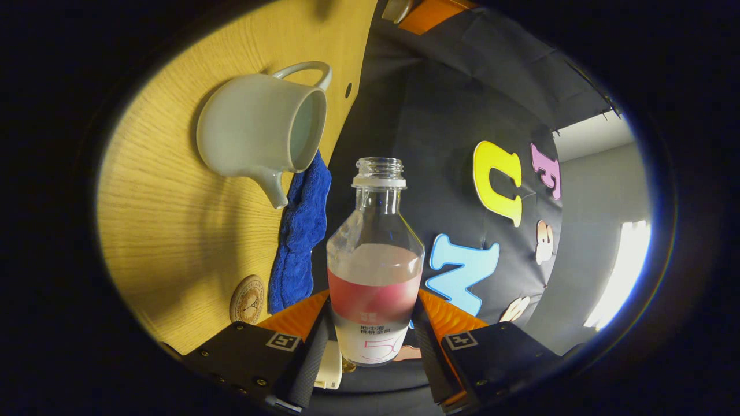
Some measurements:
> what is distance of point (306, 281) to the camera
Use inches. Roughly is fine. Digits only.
14
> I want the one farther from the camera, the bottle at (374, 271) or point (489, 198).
point (489, 198)
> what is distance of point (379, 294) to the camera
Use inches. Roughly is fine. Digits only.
3
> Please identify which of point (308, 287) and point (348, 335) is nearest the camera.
point (348, 335)
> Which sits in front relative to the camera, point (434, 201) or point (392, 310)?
point (392, 310)
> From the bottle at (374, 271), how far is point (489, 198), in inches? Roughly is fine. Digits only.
24
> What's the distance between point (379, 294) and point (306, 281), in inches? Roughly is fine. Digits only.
13
